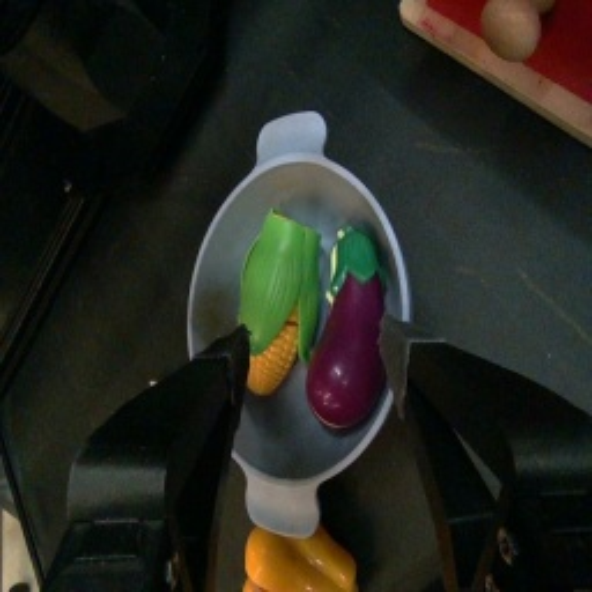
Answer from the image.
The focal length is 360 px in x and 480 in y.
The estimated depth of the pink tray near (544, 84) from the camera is 17.2 cm.
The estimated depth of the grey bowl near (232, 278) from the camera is 22.5 cm.
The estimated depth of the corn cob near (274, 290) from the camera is 19.8 cm.
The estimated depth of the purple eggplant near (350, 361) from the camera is 17.9 cm.
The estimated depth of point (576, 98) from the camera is 16.5 cm.
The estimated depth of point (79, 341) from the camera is 33.2 cm.
